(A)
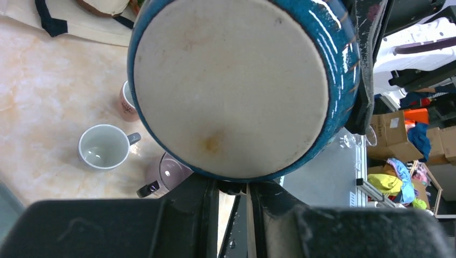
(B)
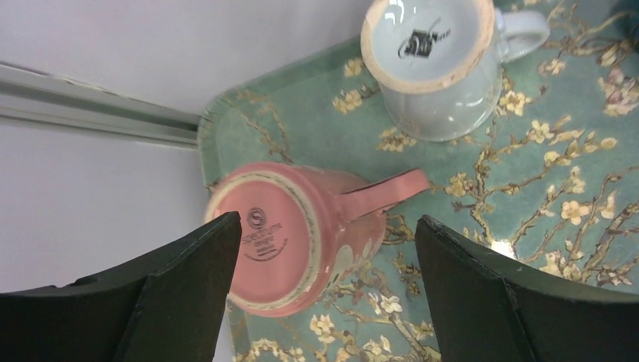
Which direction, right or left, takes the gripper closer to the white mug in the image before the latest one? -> left
